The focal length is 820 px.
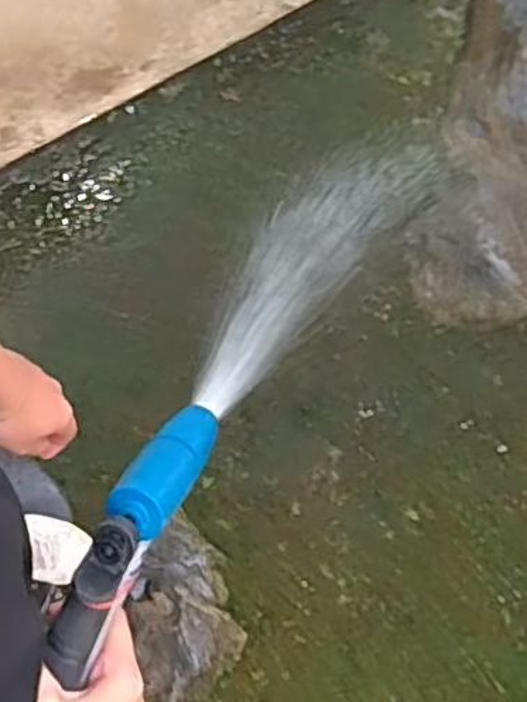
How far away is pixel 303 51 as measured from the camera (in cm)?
143.0

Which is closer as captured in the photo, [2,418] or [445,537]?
[2,418]

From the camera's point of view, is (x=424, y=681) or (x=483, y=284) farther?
(x=483, y=284)

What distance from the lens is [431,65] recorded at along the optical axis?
1.46 meters

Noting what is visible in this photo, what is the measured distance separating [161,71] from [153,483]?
1108 mm

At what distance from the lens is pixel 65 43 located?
1.33 m

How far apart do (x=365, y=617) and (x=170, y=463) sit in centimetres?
83.9

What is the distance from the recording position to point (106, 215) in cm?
131.4

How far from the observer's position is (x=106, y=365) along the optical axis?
1249 mm

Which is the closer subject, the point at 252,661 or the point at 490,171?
the point at 252,661

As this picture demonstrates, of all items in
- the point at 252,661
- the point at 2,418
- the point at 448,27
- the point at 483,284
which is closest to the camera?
the point at 2,418

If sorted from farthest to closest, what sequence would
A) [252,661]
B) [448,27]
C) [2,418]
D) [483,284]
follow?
[448,27] → [483,284] → [252,661] → [2,418]

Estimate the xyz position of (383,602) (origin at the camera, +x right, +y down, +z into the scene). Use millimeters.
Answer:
(160, 349, 1192)

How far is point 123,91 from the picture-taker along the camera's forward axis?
52.81 inches

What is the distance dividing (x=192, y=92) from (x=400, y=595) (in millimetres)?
861

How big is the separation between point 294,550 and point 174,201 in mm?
582

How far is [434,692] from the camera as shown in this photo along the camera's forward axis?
1.15m

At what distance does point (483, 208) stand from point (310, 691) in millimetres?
746

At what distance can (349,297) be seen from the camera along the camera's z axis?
52.57 inches

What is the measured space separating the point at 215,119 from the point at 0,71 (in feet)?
1.23

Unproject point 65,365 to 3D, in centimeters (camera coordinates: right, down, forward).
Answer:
(-31.1, 2.1, 124.2)

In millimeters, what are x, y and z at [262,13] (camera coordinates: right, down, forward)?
(-7, -587, 1405)

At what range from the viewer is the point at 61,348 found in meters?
1.24
